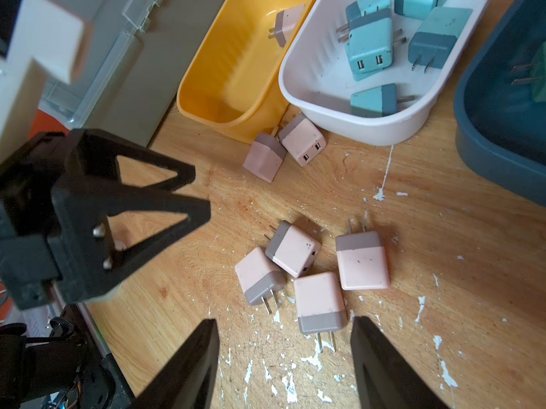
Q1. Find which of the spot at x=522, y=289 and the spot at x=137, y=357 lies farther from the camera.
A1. the spot at x=137, y=357

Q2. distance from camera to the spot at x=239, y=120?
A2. 10.4 inches

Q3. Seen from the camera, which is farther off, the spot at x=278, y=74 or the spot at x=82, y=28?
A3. the spot at x=278, y=74

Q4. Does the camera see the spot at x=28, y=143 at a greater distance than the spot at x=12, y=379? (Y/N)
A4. N

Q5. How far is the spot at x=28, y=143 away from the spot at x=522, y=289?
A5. 13.3 inches

